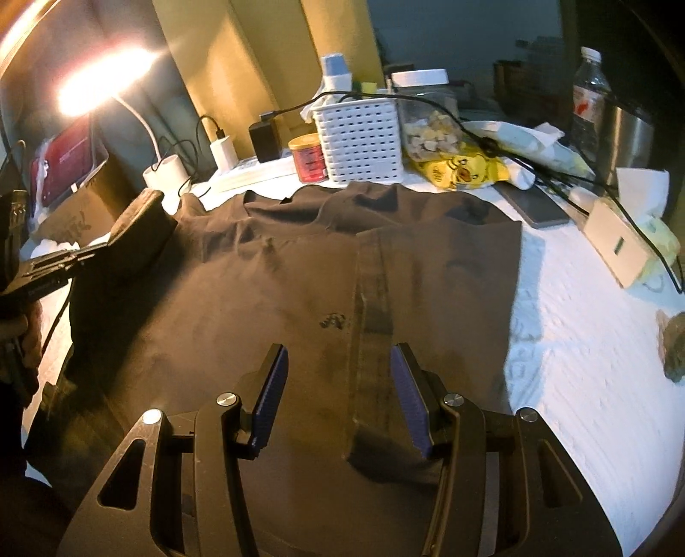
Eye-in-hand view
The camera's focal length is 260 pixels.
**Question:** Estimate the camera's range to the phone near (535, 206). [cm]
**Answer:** 22.6

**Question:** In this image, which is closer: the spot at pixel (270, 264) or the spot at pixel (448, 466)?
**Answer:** spot at pixel (448, 466)

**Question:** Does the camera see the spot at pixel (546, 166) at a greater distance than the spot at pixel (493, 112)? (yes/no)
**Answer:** No

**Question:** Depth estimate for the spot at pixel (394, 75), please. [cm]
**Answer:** 22.9

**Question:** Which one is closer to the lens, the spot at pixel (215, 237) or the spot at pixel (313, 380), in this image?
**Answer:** spot at pixel (313, 380)

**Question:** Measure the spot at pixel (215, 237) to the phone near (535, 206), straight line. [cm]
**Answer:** 35.7

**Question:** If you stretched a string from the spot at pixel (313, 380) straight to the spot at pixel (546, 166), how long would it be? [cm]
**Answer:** 35.1

